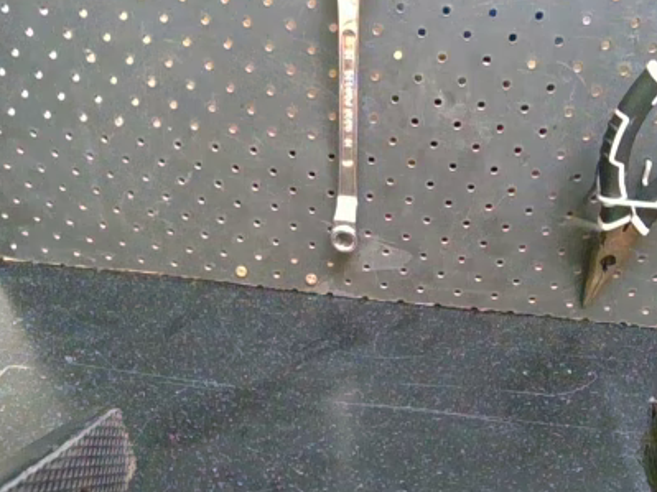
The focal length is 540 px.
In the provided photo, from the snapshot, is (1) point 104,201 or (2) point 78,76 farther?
(1) point 104,201

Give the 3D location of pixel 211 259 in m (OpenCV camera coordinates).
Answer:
(-0.085, 0.010, 0.402)

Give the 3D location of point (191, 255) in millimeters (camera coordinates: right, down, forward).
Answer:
(-100, 7, 405)

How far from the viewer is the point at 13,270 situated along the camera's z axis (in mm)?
428

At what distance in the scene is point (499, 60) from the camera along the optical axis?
299 mm

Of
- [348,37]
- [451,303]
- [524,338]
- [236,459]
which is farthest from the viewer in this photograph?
[451,303]

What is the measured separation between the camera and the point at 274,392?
31.5 centimetres

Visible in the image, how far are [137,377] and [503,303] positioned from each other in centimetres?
24.3

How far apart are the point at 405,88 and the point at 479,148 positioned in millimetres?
59

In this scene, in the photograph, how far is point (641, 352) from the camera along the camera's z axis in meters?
0.337

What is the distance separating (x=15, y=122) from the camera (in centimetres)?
38.3

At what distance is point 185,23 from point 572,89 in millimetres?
234

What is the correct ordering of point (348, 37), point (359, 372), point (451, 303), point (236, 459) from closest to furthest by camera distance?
point (236, 459), point (348, 37), point (359, 372), point (451, 303)

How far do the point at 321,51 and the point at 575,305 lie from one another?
240mm

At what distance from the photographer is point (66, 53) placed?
353mm

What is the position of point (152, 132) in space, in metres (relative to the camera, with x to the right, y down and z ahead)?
(-0.116, -0.076, 0.366)

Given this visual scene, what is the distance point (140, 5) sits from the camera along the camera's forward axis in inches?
12.96

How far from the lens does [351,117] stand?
1.067ft

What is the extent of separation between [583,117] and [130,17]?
28.0 centimetres

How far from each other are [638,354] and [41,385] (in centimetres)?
36.9

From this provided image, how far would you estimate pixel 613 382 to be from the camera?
0.315 metres

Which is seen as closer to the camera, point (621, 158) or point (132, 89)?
point (621, 158)

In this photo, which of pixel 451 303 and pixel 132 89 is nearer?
pixel 132 89
